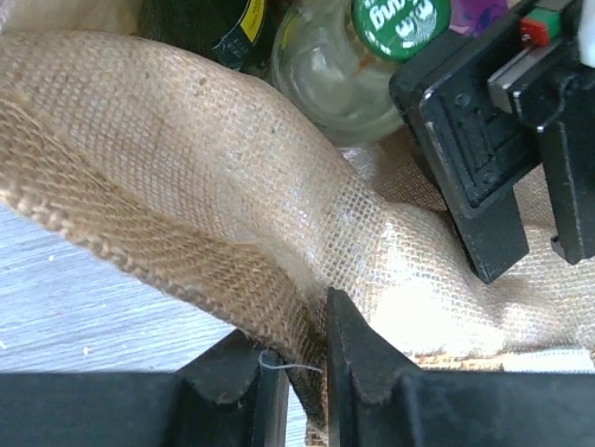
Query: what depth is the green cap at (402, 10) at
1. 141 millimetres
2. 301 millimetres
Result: 1
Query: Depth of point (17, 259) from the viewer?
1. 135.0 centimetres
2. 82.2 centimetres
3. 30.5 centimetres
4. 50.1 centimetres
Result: 3
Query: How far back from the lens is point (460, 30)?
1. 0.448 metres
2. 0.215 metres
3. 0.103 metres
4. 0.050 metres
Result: 2
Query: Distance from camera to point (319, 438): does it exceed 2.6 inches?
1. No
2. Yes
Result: 2
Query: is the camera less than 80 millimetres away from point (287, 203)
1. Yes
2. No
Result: 2
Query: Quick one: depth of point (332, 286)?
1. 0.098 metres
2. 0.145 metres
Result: 2
